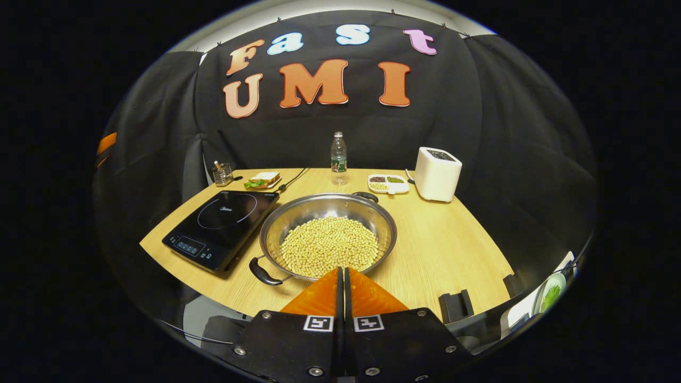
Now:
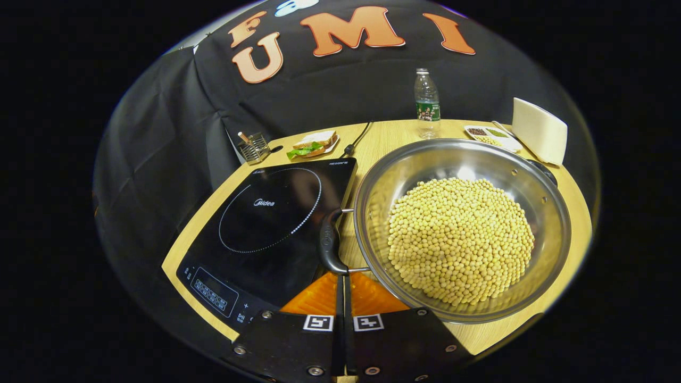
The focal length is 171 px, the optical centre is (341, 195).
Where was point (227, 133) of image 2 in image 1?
[203, 154]
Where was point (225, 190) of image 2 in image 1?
[199, 200]
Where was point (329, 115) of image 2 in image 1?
[281, 157]
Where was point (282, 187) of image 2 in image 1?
[236, 202]
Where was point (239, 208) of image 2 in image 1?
[211, 209]
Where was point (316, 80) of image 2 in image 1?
[276, 128]
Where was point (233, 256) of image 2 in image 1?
[206, 230]
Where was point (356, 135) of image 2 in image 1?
[292, 177]
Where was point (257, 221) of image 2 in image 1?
[221, 216]
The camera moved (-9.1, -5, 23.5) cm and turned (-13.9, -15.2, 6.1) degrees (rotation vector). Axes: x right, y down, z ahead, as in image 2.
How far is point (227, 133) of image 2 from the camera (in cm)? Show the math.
Match in image 1: (203, 154)
Lens distortion: too large to triangulate
Depth ≈ 78.5 cm
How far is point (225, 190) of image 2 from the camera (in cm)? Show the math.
Match in image 1: (199, 200)
Lens distortion: too large to triangulate
Depth ≈ 42.5 cm
